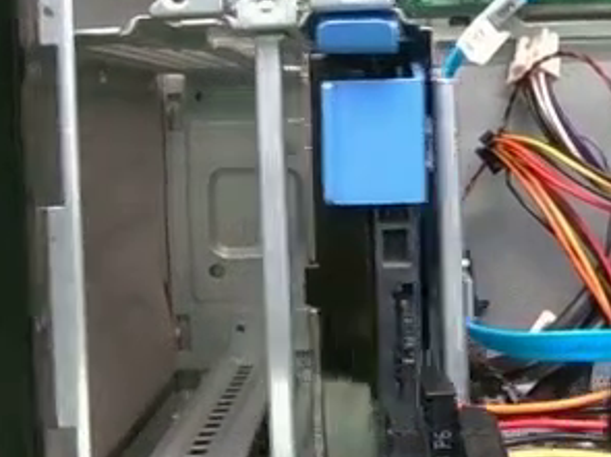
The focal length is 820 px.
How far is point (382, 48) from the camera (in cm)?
16.7
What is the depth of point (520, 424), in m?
0.243
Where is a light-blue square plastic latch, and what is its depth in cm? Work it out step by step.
Location: (375, 133)
Endpoints: (373, 79), (373, 205)
Apparent span = 205 - 79 = 126 px
Real span ~ 2.6 cm
Depth = focal length * real span / apparent span = 820 * 2.6 / 126 = 16.9 cm
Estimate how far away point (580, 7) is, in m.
0.317
